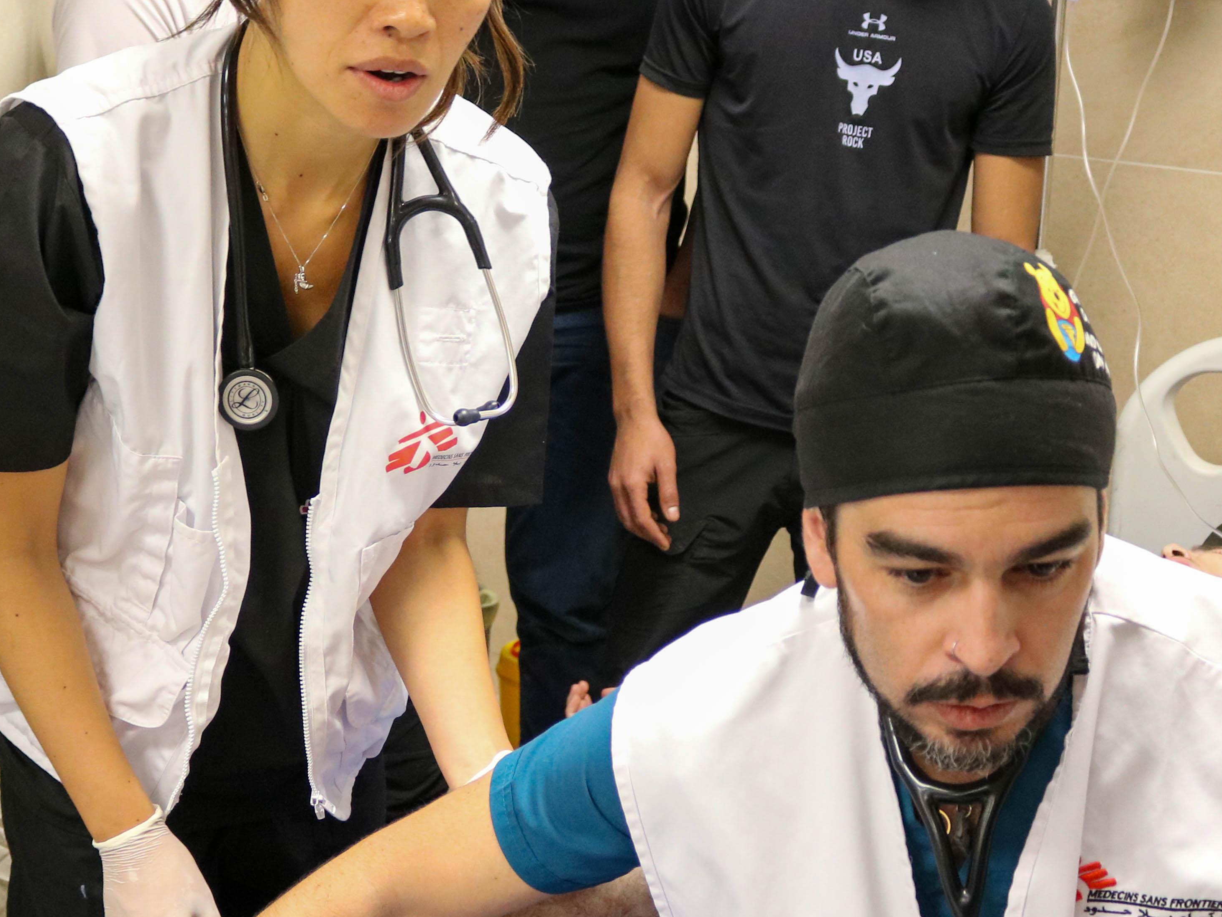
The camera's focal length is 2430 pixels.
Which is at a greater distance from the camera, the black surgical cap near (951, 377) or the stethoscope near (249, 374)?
the stethoscope
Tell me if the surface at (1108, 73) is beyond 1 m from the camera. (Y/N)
Y
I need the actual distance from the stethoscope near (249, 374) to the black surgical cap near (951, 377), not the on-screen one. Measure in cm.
60.2 cm
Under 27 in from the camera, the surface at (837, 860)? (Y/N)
N
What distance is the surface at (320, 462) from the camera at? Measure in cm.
182.5 cm
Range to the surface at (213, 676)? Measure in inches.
71.7 in
